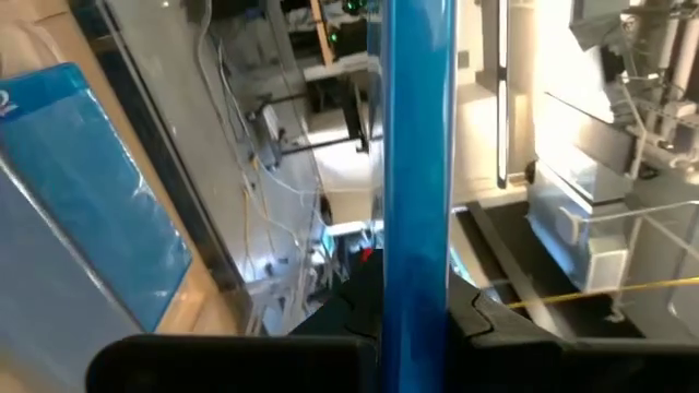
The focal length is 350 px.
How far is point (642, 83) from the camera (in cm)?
242.0
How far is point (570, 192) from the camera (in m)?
3.230
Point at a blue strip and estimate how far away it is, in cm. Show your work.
Location: (418, 67)
Endpoints: (385, 196), (449, 196)
Size in pixels = 449 - 385 = 64 px
True size ≈ 1.1 cm
Distance from the camera = focal length × true size / size in pixels = 350 × 1.1 / 64 = 6.0 cm
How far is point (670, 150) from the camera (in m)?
2.273
